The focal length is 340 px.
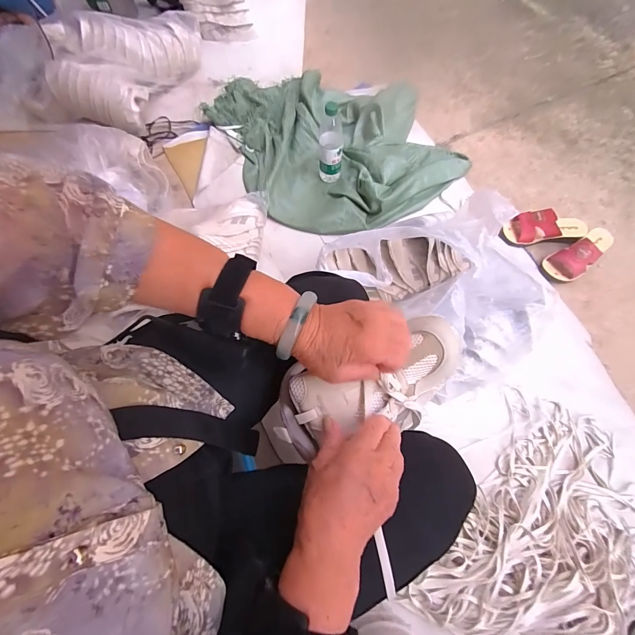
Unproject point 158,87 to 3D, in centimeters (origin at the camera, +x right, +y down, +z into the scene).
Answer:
(-51.9, -74.9, 111.4)

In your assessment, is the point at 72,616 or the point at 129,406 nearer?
the point at 72,616

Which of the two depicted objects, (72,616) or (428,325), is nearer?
(72,616)

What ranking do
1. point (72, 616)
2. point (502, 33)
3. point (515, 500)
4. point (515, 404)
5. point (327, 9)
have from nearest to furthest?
point (72, 616)
point (515, 500)
point (515, 404)
point (502, 33)
point (327, 9)

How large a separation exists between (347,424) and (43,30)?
1467mm

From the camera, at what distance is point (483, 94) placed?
1184 millimetres

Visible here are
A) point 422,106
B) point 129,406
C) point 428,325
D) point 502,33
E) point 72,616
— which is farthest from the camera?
point 502,33

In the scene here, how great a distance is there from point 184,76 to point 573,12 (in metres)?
1.56

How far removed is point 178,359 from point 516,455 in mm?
743

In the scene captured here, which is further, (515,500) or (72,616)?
(515,500)

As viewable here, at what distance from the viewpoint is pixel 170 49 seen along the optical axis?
1.09 metres

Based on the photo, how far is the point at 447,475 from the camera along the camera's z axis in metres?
0.37

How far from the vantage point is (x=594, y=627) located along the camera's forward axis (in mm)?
603

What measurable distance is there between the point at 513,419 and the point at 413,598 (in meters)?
0.42

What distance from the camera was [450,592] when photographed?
0.62m

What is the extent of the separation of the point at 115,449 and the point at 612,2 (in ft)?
7.32

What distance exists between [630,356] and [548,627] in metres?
0.63

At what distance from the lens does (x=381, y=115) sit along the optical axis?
100.9cm

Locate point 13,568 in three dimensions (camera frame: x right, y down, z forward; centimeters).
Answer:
(-13.4, 11.1, 15.1)

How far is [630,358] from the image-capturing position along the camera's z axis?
2.758 feet

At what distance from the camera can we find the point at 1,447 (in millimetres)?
156

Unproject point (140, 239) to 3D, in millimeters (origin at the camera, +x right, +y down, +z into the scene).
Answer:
(-133, -59, 257)

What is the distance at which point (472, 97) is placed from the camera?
1.17m
